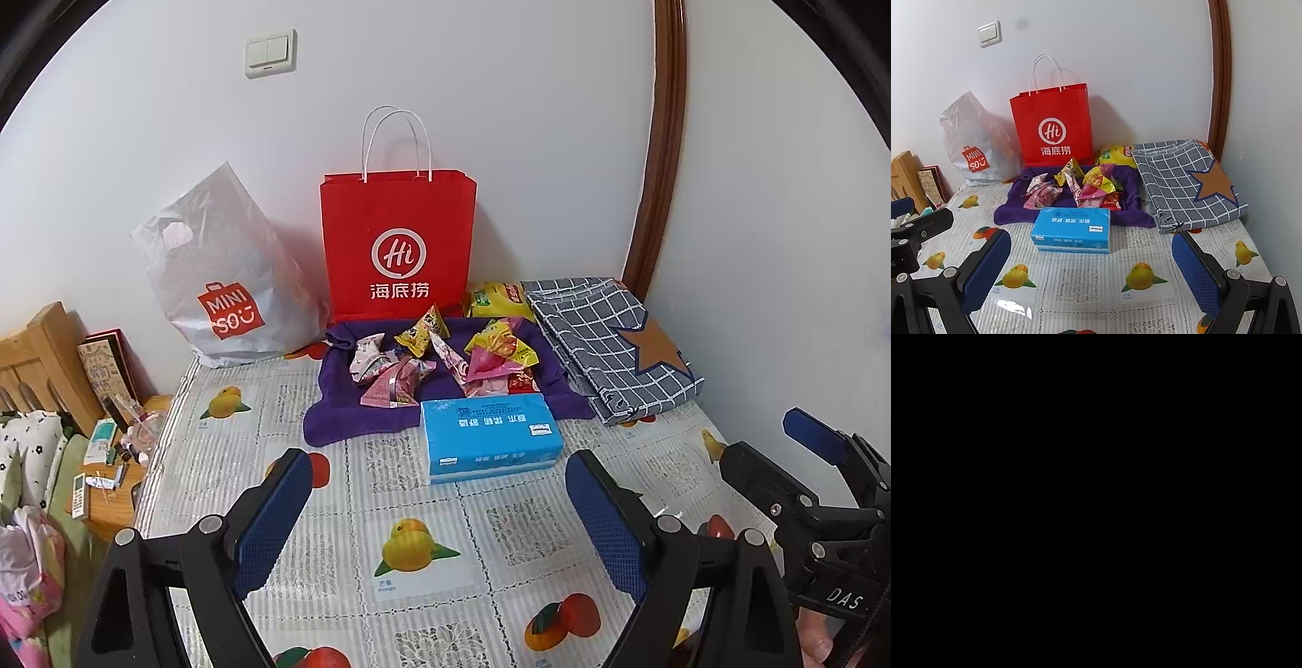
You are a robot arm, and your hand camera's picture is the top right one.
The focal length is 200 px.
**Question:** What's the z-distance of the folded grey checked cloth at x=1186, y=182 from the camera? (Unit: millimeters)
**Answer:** Close to 519 millimeters.

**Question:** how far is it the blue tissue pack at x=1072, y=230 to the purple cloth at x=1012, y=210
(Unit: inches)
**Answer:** The distance is about 7.5 inches.

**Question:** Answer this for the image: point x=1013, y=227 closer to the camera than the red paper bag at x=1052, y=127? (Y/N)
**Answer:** Y

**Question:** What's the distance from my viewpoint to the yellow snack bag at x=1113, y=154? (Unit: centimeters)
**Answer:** Roughly 63.8 centimeters.

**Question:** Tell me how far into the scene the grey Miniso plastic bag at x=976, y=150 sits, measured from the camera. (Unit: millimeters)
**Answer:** About 538 millimeters.

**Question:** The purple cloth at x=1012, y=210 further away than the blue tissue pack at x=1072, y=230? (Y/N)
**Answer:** Y

